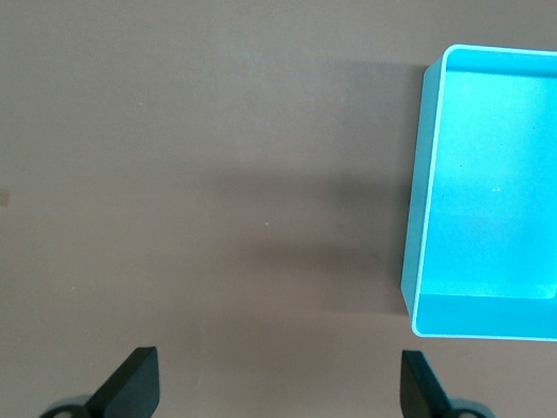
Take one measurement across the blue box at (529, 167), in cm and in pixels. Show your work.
True span ≈ 32.0 cm
Opposite edges: (518, 338), (537, 52)
Span in pixels = √((537 − 518)² + (338 − 52)²) = 287 px
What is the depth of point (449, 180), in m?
0.54
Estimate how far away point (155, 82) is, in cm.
50.9
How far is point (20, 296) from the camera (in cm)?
56.8
